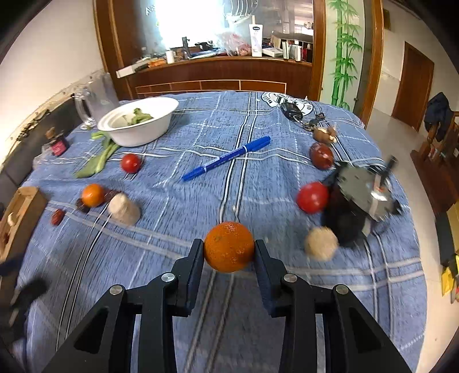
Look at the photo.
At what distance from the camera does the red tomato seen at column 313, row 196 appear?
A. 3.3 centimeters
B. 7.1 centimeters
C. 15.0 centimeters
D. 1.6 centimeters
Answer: C
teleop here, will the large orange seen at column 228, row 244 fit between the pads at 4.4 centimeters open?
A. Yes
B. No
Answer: A
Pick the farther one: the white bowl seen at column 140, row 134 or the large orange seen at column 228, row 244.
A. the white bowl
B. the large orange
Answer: A
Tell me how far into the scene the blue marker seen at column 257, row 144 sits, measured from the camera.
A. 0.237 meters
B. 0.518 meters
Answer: A
